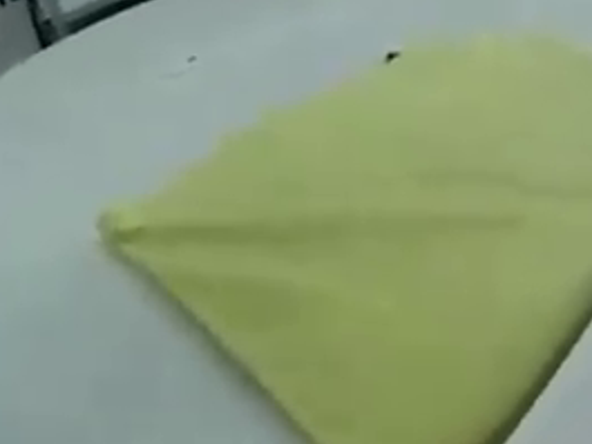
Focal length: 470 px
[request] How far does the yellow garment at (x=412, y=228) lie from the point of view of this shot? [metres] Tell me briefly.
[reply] That's 0.194 m.
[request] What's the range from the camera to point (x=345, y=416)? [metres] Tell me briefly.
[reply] 0.135 m.
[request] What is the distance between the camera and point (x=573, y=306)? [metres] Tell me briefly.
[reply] Roughly 0.153 m.
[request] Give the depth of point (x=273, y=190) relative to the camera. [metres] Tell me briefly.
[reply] That's 0.235 m.
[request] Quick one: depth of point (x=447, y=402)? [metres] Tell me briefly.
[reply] That's 0.131 m.
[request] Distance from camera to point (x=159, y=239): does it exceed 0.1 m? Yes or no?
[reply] yes
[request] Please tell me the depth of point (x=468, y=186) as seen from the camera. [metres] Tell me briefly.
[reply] Point (x=468, y=186) sits about 0.209 m away.
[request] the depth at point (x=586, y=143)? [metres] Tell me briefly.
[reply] The camera is 0.236 m from point (x=586, y=143).
